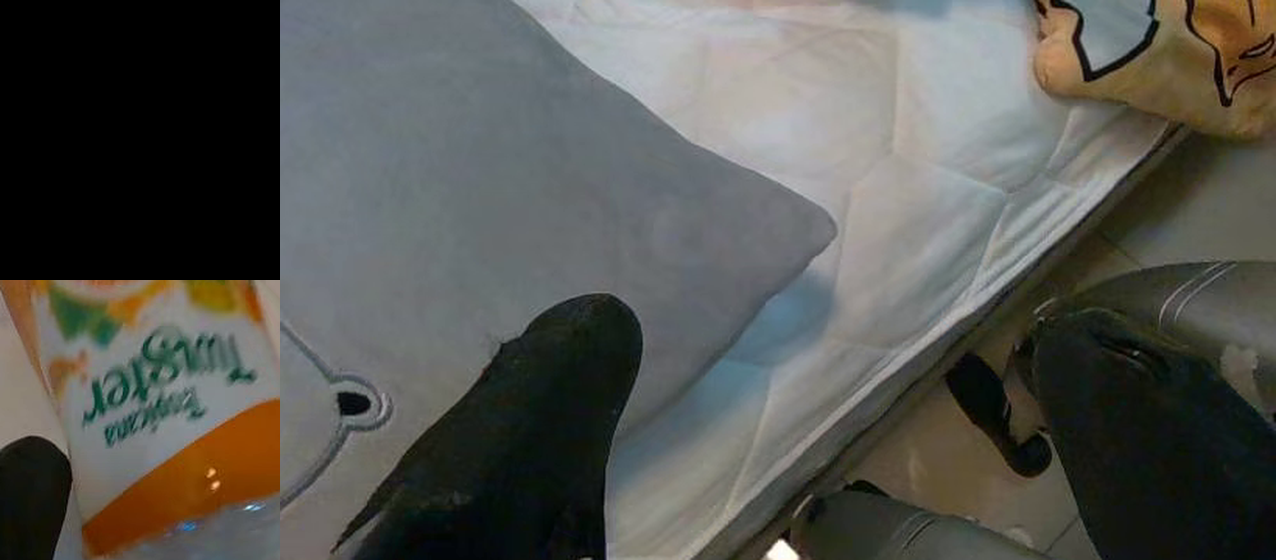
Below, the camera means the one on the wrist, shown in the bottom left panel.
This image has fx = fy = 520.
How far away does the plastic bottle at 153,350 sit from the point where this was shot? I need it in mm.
The camera is 98 millimetres from the plastic bottle at 153,350.
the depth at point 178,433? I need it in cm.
Looks like 9.3 centimetres.
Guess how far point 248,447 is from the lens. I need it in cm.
I'd say 9.4 centimetres.
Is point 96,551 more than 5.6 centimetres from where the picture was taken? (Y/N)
Y.
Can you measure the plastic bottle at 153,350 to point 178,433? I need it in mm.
About 16 millimetres, straight-line.
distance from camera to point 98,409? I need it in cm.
Depth: 9.9 centimetres.
